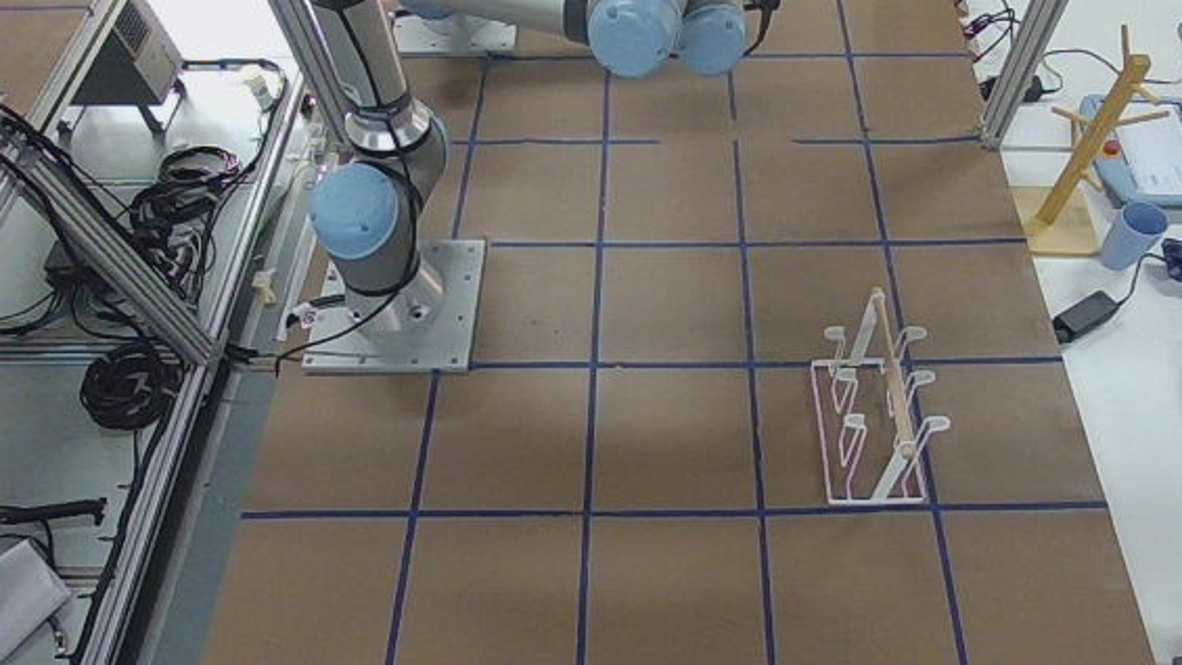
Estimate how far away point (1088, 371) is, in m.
1.258
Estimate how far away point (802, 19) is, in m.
1.593
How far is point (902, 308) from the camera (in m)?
1.226
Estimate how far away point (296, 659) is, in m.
0.967
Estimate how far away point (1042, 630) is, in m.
0.977
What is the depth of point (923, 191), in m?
1.351
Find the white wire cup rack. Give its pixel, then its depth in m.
(873, 433), 1.111 m
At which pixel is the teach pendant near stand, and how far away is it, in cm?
(1170, 162), 146.3 cm
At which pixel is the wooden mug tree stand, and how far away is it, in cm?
(1059, 218), 139.8 cm
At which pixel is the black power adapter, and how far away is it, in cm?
(1088, 312), 129.0 cm
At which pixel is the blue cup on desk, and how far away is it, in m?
(1139, 224), 1.307 m
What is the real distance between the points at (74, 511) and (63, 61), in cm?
97.0
